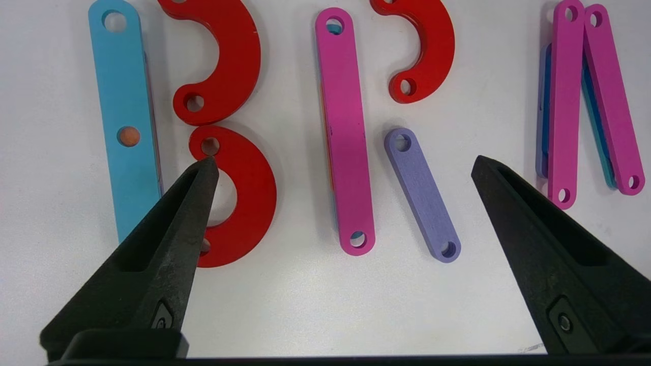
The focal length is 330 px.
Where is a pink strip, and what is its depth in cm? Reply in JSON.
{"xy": [346, 131], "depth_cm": 17.7}
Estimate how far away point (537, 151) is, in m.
0.22
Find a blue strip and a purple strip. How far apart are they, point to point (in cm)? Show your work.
Blue strip: at (124, 122), depth ≈ 14.8 cm
Purple strip: at (421, 196), depth ≈ 19.1 cm
Offset in the image plane ≈ 15.2 cm
Depth offset = 19.1 - 14.8 = 4.3 cm
Distance = √(offset in the image plane² + depth offset²) = √(15.2² + 4.3²) = 15.8 cm
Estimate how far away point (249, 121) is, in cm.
17.3
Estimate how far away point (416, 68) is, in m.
0.18
